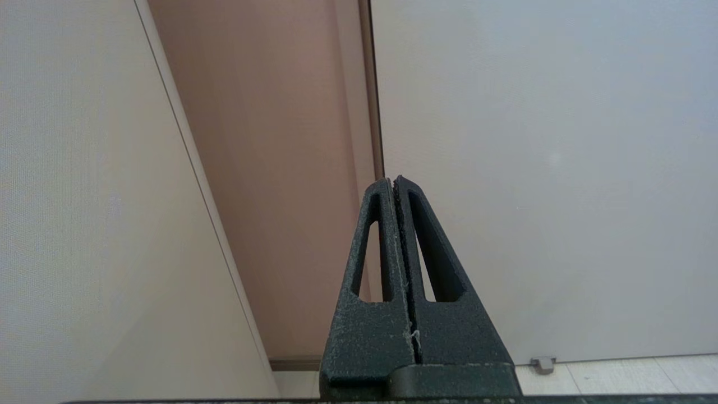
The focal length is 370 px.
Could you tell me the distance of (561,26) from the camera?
490 millimetres

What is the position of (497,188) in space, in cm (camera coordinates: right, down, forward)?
(23.5, -3.1, 61.4)

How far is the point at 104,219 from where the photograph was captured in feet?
1.17

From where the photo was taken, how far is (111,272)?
0.36m

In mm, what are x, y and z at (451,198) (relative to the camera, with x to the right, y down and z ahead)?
(161, -15, 630)

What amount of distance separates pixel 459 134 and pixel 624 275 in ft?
1.42

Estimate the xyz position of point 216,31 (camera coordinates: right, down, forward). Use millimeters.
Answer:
(-213, -264, 543)

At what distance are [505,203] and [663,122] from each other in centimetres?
25.3

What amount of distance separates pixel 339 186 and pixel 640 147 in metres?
0.49

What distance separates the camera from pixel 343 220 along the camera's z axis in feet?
2.25

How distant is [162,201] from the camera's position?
444 mm

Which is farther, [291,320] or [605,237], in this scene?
[291,320]

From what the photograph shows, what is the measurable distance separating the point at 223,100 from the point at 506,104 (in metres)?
0.45

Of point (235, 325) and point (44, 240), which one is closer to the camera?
point (44, 240)

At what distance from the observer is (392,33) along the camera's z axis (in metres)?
0.51

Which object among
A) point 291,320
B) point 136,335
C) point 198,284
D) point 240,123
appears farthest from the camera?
point 291,320

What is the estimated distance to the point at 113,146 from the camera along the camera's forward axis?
37.3cm

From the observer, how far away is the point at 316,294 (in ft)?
2.56

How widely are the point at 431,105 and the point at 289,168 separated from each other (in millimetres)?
262

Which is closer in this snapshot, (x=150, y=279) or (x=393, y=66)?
(x=150, y=279)

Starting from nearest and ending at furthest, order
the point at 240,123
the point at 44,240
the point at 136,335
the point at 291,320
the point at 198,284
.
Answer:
the point at 44,240
the point at 136,335
the point at 198,284
the point at 240,123
the point at 291,320

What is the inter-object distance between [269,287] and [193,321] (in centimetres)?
30.0

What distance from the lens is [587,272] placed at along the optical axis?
0.68 m
